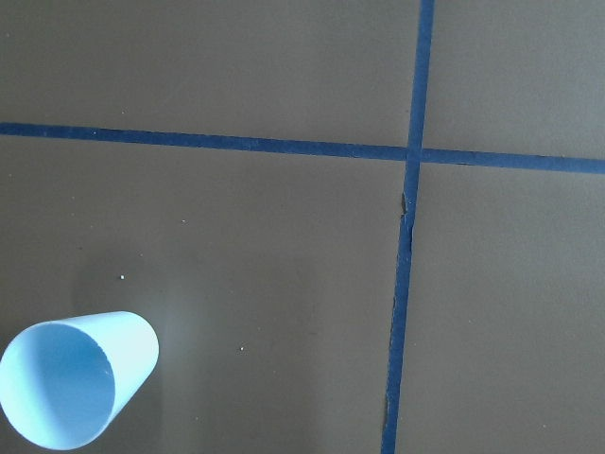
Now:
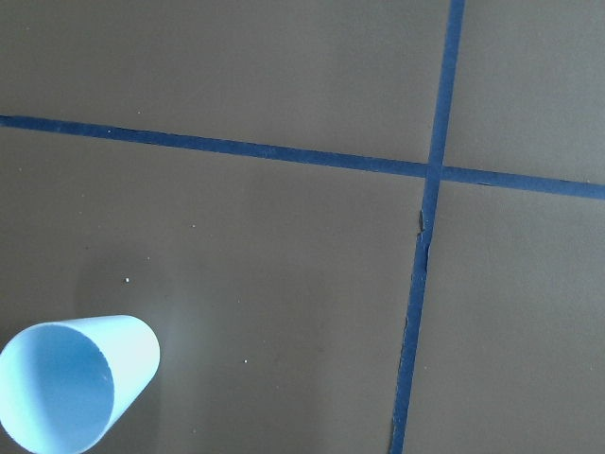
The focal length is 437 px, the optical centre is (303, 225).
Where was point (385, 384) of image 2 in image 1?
[377, 362]
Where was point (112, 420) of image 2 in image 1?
[114, 412]
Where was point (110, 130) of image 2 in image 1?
[95, 132]
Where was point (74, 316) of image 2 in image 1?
[72, 314]
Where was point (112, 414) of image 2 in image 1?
[115, 406]
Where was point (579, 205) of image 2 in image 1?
[556, 179]
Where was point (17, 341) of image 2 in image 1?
[18, 341]
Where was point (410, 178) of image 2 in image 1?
[391, 162]
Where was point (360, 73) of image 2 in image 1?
[337, 61]
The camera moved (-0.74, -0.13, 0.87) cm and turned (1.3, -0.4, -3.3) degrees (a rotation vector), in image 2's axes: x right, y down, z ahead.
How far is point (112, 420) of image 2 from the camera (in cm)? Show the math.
Same point in image 1: (114, 412)
Lens distortion: small
With the camera's turn undone = (114, 412) rotated by (-1.3, 0.4, 3.3) degrees = (105, 412)
Disparity in y = 412 - 420 = -8 px, too small to triangulate
Depth by eye ≈ 25.1 cm
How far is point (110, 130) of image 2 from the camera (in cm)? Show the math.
Same point in image 1: (95, 132)
Lens distortion: small
With the camera's turn undone = (95, 132) rotated by (-1.3, 0.4, 3.3) degrees = (105, 131)
Disparity in x = 105 - 110 = -5 px, too small to triangulate
Depth by eye ≈ 33.4 cm
